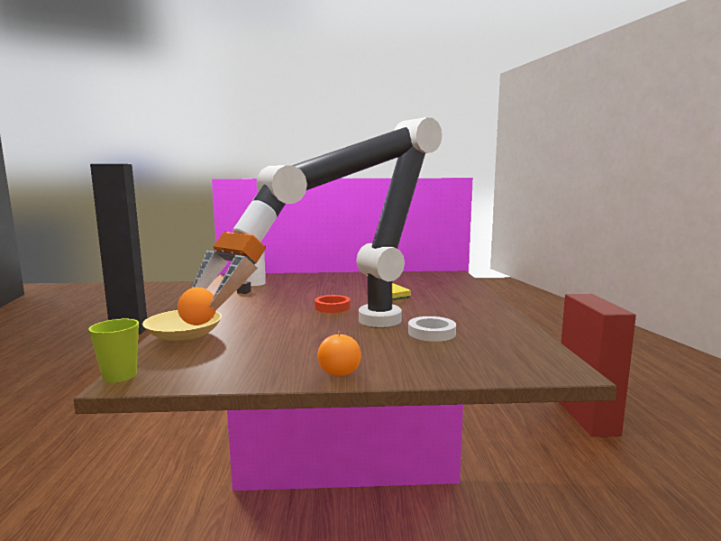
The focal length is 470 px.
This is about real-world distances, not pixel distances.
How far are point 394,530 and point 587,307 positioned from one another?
1409mm

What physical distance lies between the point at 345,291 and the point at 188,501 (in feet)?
3.731

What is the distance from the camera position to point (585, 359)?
2.372 metres

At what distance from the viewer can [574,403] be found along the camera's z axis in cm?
248.8

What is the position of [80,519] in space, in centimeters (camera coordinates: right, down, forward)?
(-105.9, 94.3, 178.4)

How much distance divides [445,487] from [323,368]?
1394mm

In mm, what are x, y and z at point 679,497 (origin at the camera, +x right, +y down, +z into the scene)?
(1284, 911, 1894)

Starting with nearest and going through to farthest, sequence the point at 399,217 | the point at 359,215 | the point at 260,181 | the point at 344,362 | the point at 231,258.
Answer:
the point at 344,362
the point at 231,258
the point at 260,181
the point at 399,217
the point at 359,215

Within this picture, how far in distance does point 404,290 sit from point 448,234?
46.7 cm

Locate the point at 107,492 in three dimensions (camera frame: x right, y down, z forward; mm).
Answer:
(-1038, 912, 1935)

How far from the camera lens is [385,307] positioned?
1144 millimetres

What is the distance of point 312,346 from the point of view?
1014 millimetres

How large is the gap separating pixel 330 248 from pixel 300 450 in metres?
0.841

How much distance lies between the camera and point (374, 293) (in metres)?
1.138

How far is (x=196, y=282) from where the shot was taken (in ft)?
3.165

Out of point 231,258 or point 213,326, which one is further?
point 213,326

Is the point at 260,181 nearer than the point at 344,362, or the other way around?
the point at 344,362

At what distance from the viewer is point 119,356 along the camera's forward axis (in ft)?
2.728

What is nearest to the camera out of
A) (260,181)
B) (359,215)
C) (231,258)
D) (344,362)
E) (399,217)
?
(344,362)

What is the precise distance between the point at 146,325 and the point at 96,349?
0.226 metres

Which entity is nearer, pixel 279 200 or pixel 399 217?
pixel 279 200

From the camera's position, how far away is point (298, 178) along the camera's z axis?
1.012 m

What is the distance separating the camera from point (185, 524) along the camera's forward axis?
1758 mm
